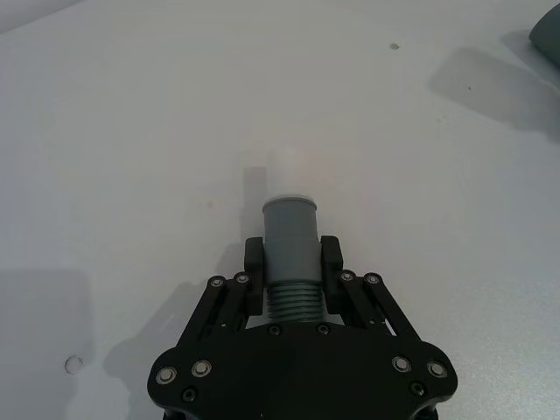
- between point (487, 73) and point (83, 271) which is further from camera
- Farther: point (487, 73)
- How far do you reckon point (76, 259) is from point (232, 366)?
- It's about 12.6 centimetres.
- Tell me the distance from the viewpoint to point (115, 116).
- Depth: 22.3 centimetres.
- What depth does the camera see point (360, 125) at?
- 21.6 centimetres.
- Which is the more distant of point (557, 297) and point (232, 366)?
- It's point (557, 297).
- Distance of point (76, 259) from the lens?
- Roughly 18.0 centimetres from the viewpoint.
